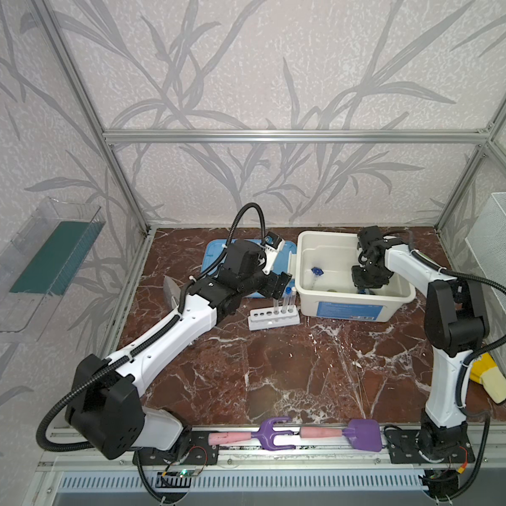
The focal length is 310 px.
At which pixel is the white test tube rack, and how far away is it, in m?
(259, 319), 0.954 m
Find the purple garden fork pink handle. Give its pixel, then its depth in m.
(265, 434), 0.763 m
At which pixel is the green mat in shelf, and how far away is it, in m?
(60, 256), 0.662 m
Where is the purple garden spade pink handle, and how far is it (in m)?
(364, 434), 0.775 m
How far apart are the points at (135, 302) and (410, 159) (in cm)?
105.0
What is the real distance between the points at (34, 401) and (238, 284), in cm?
59.1
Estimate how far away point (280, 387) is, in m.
0.85
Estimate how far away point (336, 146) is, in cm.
102.9
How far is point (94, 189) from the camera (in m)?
0.97
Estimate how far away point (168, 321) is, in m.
0.50
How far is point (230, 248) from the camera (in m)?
0.61
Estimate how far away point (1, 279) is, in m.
0.64
